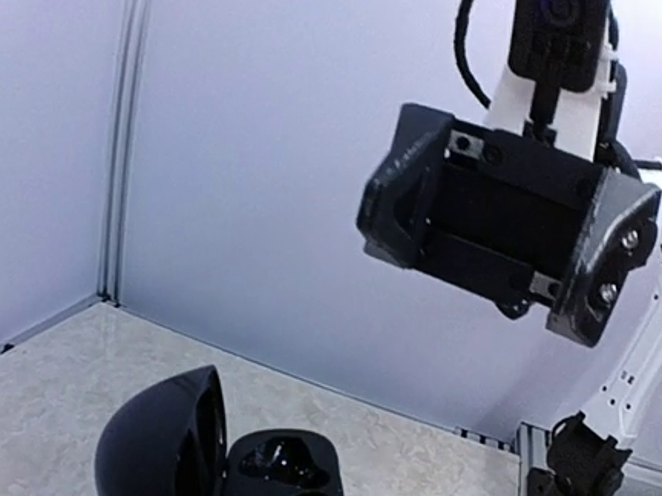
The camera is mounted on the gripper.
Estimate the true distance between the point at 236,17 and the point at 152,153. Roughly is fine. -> 261 mm.
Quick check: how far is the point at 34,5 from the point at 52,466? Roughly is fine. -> 572 mm.
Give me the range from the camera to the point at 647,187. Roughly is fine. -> 173 mm.
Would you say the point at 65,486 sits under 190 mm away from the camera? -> No.
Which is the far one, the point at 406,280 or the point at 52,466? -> The point at 406,280.
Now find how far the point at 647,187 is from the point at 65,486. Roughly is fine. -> 548 mm.
